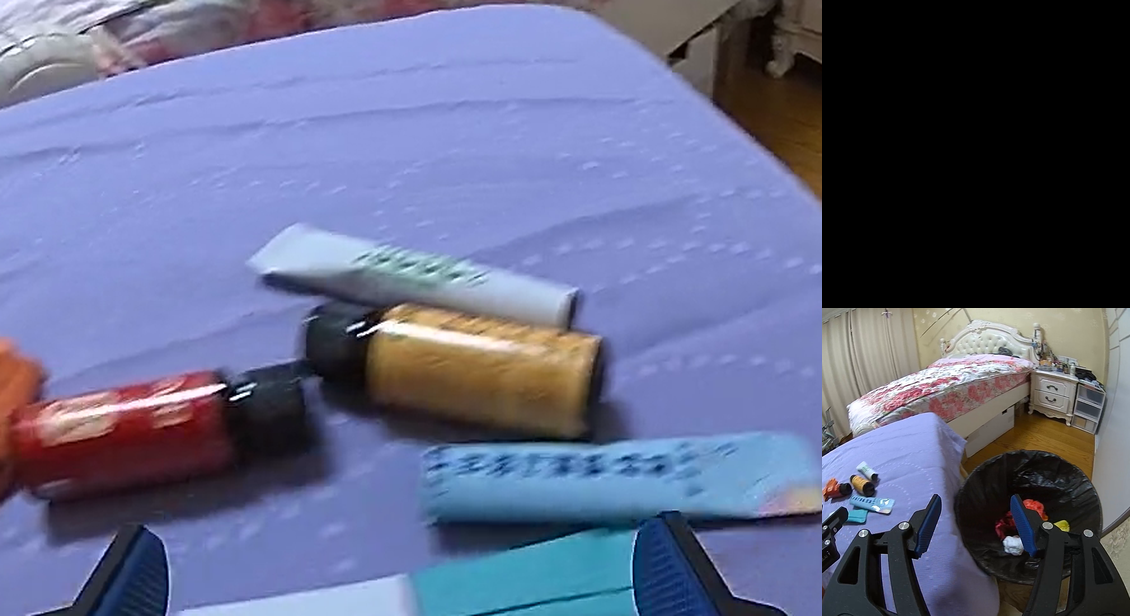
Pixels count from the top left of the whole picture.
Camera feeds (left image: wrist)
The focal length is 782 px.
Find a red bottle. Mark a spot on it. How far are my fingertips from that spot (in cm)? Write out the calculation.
Where the fingertips would meet: at (397, 540), depth ≈ 13.1 cm
Red bottle: at (158, 431), depth ≈ 16.4 cm
Forward = object depth - fingertip depth = 16.4 - 13.1 = 3.3 cm
Right of the fingertips ≈ -5.2 cm
Down from the fingertips ≈ -1.4 cm
Total distance = √(forward² + right² + down²) = √(3.3² + (-5.2)² + (-1.4)²) = 6.3 cm
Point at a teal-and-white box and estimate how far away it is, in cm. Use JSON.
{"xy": [407, 614], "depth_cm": 13.7}
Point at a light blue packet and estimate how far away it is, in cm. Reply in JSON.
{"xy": [621, 479], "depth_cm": 15.5}
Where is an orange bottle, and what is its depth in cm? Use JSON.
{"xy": [478, 367], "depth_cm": 16.8}
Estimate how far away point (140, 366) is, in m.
0.205
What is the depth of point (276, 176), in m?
0.268
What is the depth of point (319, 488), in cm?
17.2
